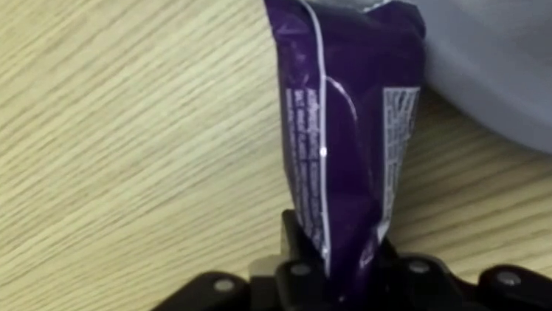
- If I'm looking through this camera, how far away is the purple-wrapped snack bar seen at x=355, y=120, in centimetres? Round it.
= 12
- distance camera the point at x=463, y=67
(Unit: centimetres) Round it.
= 16
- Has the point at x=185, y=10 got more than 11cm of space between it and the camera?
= yes
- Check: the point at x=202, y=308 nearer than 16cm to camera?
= yes
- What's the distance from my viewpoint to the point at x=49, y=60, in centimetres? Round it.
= 20
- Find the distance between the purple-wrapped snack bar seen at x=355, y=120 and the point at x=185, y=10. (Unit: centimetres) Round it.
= 9
